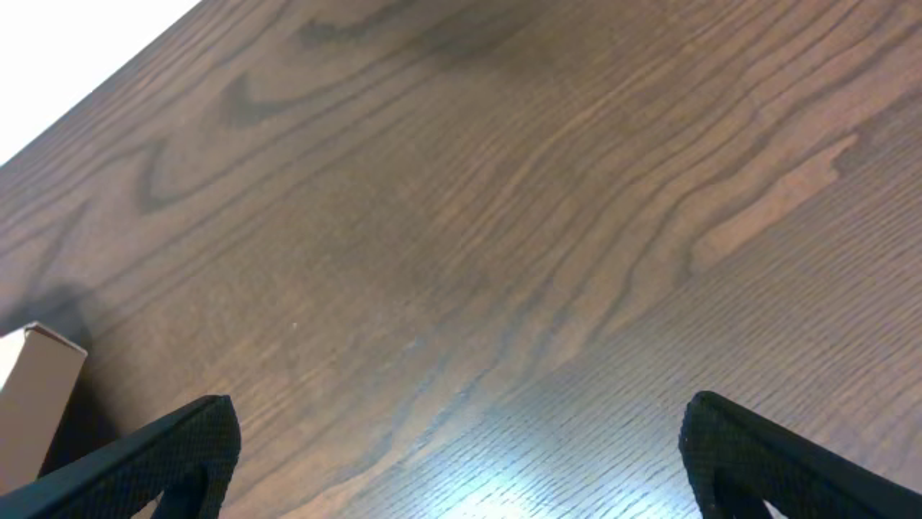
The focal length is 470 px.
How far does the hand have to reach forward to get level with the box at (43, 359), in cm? Approx. 17.5 centimetres.
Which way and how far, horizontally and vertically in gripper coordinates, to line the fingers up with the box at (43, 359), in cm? Left: 27.3 centimetres / down: 11.6 centimetres.
